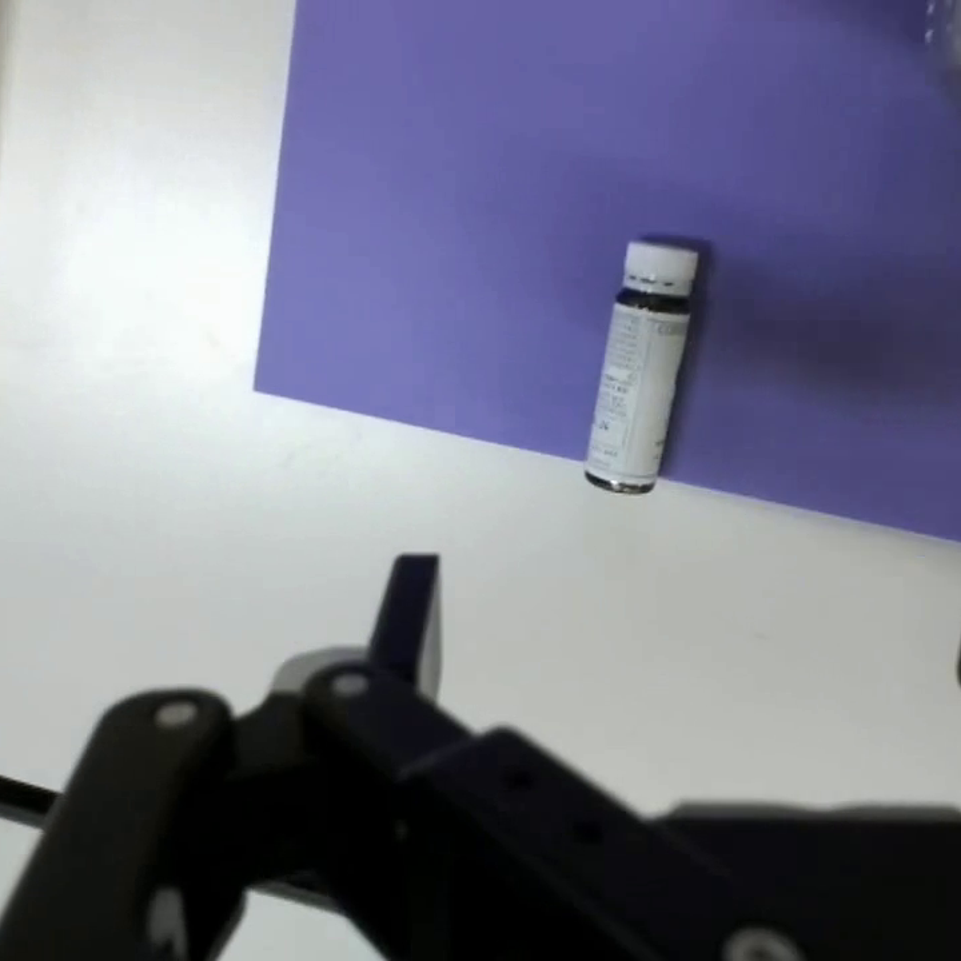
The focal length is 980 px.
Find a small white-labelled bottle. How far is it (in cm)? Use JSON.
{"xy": [638, 381], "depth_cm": 31.2}
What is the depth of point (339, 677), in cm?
11.5
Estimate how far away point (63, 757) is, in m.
0.378
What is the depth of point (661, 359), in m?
0.309
